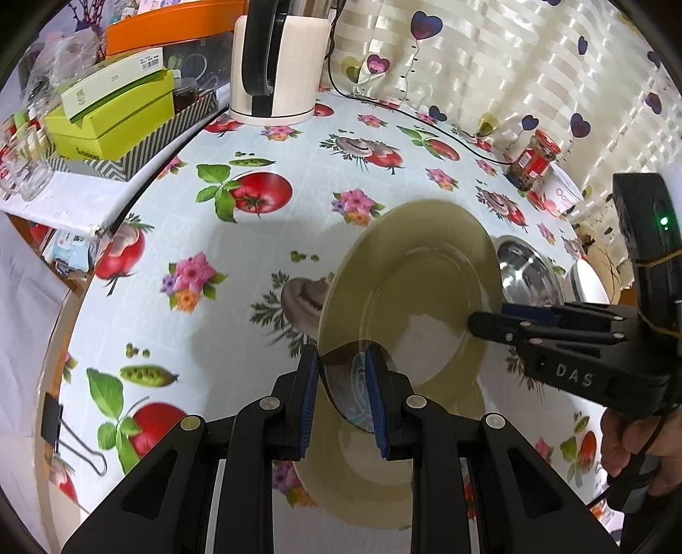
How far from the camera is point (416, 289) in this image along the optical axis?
6.28 inches

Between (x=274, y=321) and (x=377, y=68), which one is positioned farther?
(x=377, y=68)

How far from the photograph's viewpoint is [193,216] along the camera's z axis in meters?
0.225

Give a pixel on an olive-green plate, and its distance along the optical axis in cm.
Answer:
[417,293], 16.0 cm

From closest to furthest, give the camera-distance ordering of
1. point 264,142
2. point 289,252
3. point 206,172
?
point 289,252, point 206,172, point 264,142

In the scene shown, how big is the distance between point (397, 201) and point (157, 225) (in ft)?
0.871

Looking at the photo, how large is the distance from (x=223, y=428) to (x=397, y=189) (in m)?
0.308

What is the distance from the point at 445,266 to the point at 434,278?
0.012 m

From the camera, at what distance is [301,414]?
7.6 cm

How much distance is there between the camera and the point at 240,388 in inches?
6.58

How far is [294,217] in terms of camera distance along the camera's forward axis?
0.249 metres

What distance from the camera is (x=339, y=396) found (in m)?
0.124

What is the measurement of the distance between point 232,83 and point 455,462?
17.75 inches

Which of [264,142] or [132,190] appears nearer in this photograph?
[132,190]

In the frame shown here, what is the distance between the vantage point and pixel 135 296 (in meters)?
0.176

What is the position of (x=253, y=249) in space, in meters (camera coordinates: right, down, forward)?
(-0.075, -0.032, 0.222)

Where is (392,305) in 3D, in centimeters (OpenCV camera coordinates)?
(3.1, 1.1, 15.1)

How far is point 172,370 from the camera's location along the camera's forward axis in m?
0.160

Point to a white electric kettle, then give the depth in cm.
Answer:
(277, 64), 24.4 cm
